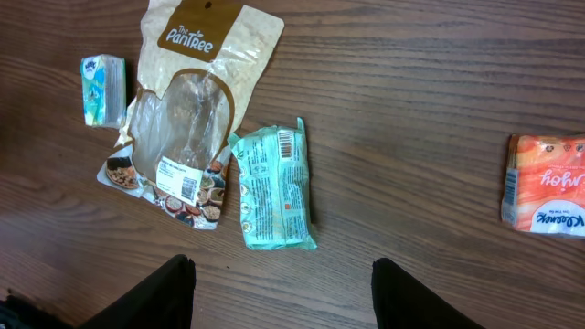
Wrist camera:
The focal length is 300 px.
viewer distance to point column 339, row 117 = 280 mm
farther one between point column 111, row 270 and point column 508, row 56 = point column 111, row 270
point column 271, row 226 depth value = 286 mm
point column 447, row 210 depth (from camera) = 265 mm
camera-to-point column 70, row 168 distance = 390 mm
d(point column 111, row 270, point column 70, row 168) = 146 mm
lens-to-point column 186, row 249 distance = 356 mm
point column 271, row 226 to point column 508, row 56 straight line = 248 mm
